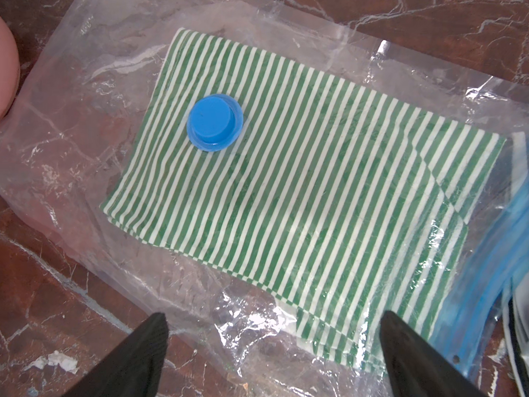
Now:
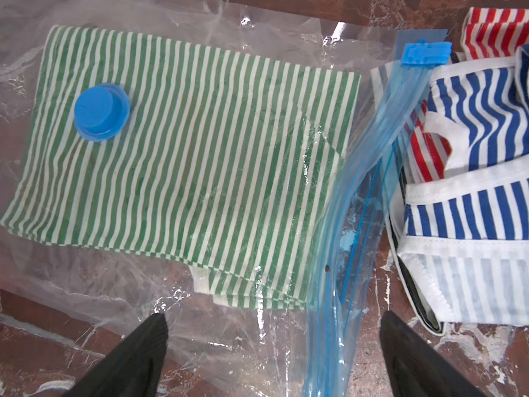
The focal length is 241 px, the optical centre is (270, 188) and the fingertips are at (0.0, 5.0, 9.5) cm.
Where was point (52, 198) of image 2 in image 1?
[153, 197]
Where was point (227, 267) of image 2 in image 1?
[318, 312]
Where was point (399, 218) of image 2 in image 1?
[527, 311]
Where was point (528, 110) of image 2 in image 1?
out of view
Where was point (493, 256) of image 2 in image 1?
out of view
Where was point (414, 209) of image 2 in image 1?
out of view
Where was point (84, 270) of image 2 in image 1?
[169, 274]
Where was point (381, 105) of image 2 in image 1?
[522, 177]
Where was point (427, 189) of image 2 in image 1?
out of view
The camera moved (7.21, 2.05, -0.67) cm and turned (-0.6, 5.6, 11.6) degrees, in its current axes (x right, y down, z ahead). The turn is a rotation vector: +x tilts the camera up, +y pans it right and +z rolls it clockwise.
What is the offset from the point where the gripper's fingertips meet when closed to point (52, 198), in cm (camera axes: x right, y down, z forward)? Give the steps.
Match in image 1: (153, 197)
Lens distortion: small
Corrected for the turn = (153, 197) rotated by (0.6, -5.6, -11.6) degrees = (127, 222)
Shift in x = 127 - 52 = 75 px
Pixels from centre = 127 - 270 = -143 px
Depth = (focal length * move right - pixels from centre * move ahead) / shift = (241 * 7.21 - (-143) * (-0.67)) / 75 = (1737.61 - 95.81) / 75 = 1641.8 / 75 = 21.9 cm
Right of the camera ~ -20.0 cm
Down from the camera ~ 0.9 cm
Offset = (right, down, depth) - fingertips = (-20.0, 0.9, 21.9) - (0.0, 5.0, 9.5) = (-20.0, -4.1, 12.4) cm
Would the fingertips close on that exact spot? no
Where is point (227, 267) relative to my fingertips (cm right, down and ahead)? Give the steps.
Match in image 1: (318, 312)
Lens distortion: small
Corrected for the turn = (318, 312) rotated by (0.6, -5.6, -11.6) degrees = (317, 297)
Shift in x = 317 - 227 = 90 px
Pixels from centre = 317 - 270 = 47 px
Depth = (focal length * move right - pixels from centre * move ahead) / shift = (241 * 7.21 - 47 * (-0.67)) / 90 = (1737.61 - (-31.49)) / 90 = 1769.1 / 90 = 19.7 cm
Right of the camera ~ -3.6 cm
Down from the camera ~ 6.1 cm
Offset = (right, down, depth) - fingertips = (-3.6, 6.1, 19.7) - (0.0, 5.0, 9.5) = (-3.6, 1.1, 10.2) cm
Would the fingertips close on that exact spot? no
